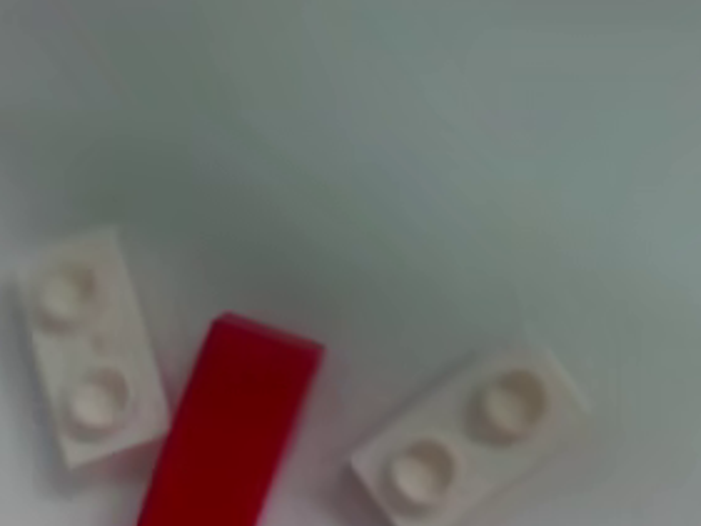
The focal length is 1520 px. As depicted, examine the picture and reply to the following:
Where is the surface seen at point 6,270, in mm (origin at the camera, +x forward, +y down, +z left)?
(222, 1, 50)

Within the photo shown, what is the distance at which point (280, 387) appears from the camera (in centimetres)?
20.6

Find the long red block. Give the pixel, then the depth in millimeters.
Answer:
(208, 502), 203 millimeters

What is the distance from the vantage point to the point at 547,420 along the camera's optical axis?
0.210m

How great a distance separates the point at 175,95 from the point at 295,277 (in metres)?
0.033

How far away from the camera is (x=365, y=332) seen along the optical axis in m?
0.219

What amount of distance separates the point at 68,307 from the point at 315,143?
4.4cm

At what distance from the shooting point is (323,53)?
0.747ft

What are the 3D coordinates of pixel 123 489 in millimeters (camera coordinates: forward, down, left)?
(214, 32, 32)

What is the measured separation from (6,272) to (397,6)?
0.071 m

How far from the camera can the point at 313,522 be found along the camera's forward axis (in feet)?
0.701

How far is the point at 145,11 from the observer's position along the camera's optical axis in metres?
0.230

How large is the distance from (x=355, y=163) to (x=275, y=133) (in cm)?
1.3

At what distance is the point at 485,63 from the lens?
0.226m

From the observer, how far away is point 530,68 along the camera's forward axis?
22.6 centimetres
